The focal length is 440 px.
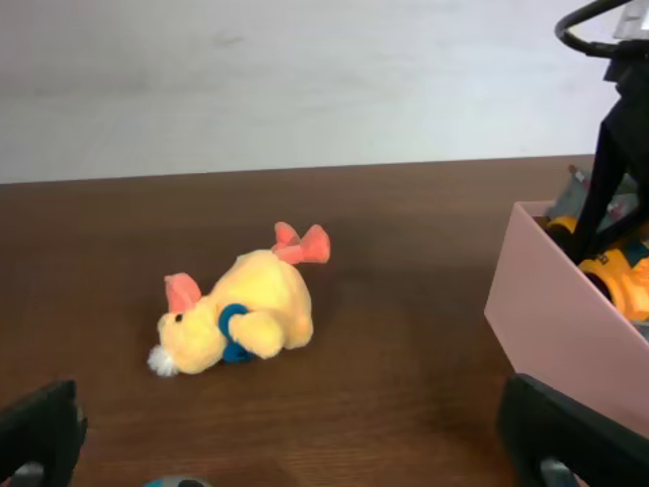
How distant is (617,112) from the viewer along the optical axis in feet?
0.763

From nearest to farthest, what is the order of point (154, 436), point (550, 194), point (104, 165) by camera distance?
point (154, 436) → point (550, 194) → point (104, 165)

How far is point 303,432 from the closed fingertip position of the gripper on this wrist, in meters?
0.199

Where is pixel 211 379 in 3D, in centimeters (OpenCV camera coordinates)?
(-8.1, 9.7, 30.7)

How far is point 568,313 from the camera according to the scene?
0.250 metres

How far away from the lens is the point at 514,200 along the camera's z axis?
542mm

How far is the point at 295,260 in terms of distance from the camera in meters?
0.343

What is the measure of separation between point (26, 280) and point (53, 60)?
294 mm

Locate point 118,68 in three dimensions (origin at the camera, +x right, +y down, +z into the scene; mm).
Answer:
(-260, -221, 534)

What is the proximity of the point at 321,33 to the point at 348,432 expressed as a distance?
0.464 metres

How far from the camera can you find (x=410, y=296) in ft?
1.274

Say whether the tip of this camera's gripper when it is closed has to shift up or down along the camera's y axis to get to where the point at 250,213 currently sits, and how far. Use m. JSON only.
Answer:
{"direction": "up", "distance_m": 0.070}

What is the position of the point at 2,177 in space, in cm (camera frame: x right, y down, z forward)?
(-45.5, -9.3, 58.6)

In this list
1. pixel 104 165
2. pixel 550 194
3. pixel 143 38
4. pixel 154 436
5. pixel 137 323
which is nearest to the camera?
pixel 154 436

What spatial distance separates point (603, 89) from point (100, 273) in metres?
0.680

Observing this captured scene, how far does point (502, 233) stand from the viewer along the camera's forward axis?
479 millimetres

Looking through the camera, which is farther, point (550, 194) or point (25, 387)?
point (550, 194)

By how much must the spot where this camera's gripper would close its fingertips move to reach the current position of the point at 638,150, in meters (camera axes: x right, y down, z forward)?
(0.157, -0.078, 0.124)

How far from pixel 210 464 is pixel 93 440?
7.9cm

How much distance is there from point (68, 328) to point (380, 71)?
1.533 feet

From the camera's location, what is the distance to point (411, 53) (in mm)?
568

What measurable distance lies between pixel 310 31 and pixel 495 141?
30.4cm

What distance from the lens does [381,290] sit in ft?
1.302

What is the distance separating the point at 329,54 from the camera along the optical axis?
1.827 ft

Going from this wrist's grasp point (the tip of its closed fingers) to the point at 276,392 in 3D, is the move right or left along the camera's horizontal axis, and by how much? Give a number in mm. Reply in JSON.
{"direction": "left", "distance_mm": 26}

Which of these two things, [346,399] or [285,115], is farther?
[285,115]

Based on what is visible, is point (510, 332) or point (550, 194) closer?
point (510, 332)
